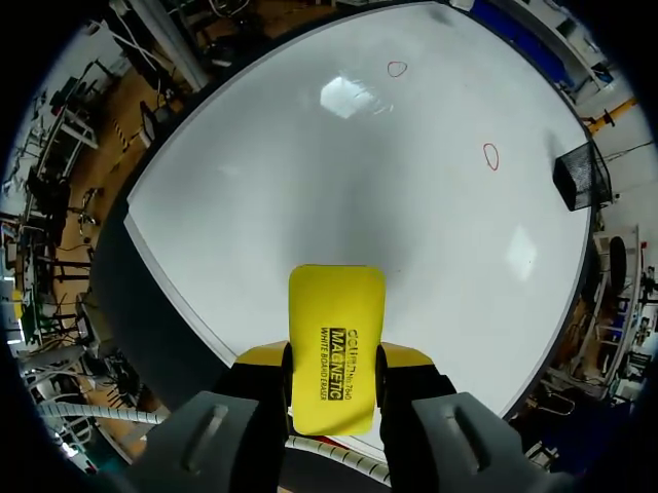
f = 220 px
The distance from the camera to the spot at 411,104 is 19.1 cm.
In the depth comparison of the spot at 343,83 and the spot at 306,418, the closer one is the spot at 306,418.
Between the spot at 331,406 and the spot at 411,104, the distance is 28.1 cm.
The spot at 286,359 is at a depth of 9.2 cm.
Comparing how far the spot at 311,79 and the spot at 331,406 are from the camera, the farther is the spot at 311,79.
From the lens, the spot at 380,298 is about 10.5 cm away.
